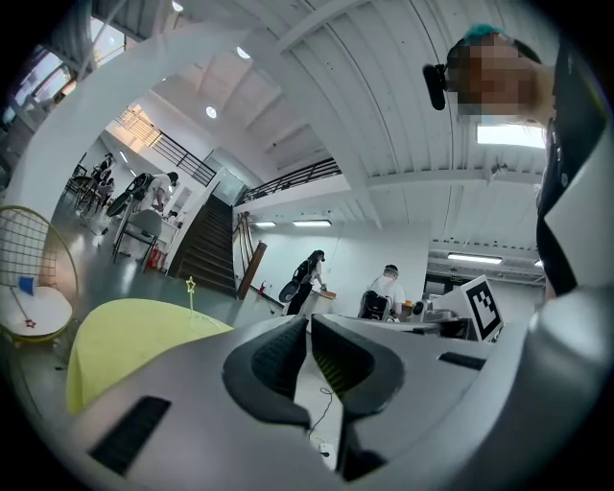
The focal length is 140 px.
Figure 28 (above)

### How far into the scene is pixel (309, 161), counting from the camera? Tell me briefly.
Roughly 19 feet from the viewpoint.

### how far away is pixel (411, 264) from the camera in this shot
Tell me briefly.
Roughly 7 feet from the viewpoint.

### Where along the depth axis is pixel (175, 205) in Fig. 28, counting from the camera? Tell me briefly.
Pixel (175, 205) in Fig. 28 sits about 14 feet away.

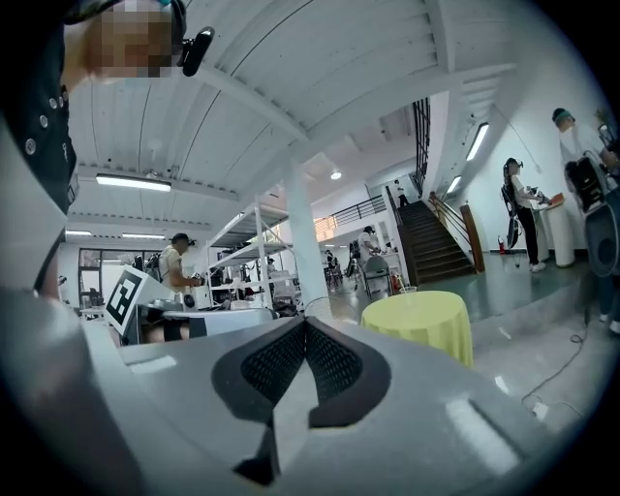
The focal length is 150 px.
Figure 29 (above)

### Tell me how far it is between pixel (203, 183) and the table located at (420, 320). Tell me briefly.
Approximately 11 feet.

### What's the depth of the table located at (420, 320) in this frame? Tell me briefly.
Looks like 2 feet.

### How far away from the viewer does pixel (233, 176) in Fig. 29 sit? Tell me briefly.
Approximately 7 feet.

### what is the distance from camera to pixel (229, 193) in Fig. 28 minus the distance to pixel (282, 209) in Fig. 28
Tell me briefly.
11 feet, approximately.

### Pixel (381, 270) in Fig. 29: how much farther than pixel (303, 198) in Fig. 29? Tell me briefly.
3 feet farther.

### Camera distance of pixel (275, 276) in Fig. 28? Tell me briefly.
Close to 14 feet.

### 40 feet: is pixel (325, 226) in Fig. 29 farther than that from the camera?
no

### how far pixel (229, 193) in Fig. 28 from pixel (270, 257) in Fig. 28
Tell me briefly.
About 17 feet, straight-line.

